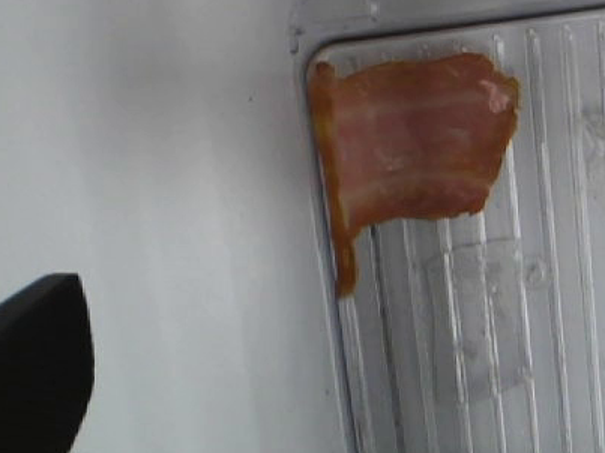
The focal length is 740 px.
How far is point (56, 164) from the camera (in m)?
0.221
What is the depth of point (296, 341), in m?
0.238
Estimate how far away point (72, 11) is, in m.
0.215
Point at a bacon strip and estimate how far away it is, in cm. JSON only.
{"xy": [413, 134], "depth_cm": 22.5}
